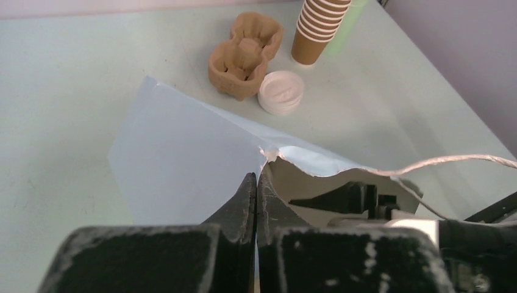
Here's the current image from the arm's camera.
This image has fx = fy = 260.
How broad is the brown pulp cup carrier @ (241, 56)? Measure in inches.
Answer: 3.9 inches.
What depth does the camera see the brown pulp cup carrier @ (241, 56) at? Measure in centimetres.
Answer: 53.2 centimetres.
